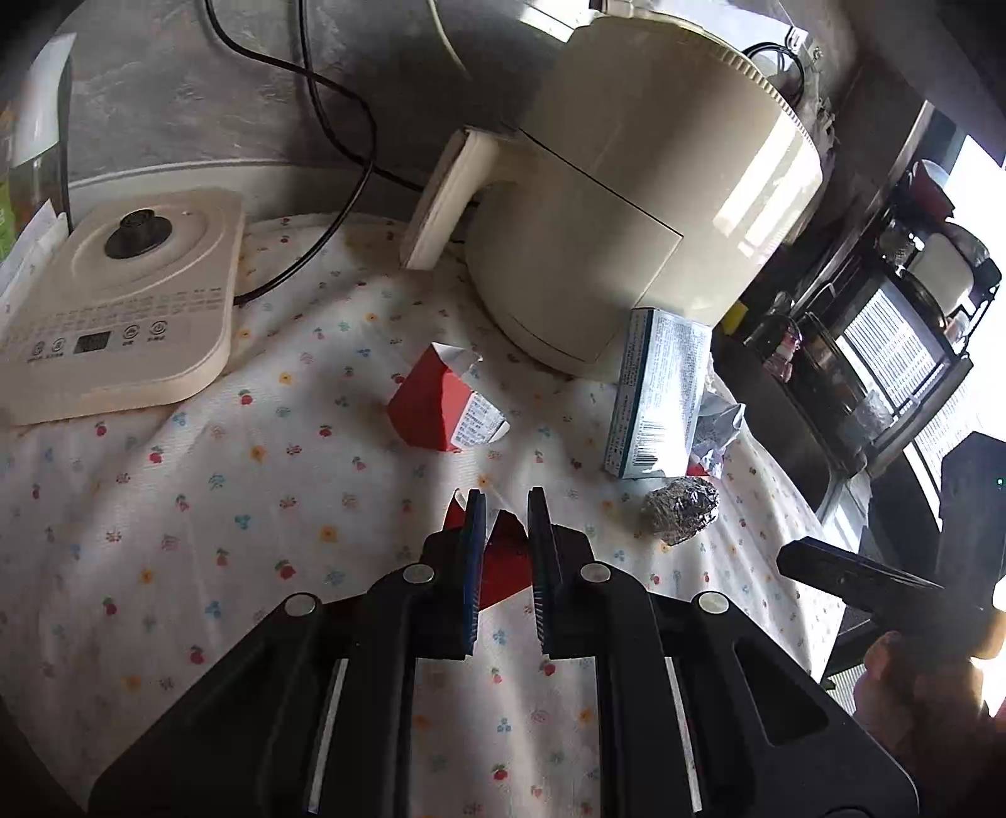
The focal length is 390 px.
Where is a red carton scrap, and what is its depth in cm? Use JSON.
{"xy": [434, 410], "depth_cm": 18.2}
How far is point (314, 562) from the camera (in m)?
0.136
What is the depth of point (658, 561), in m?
0.208
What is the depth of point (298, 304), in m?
0.219
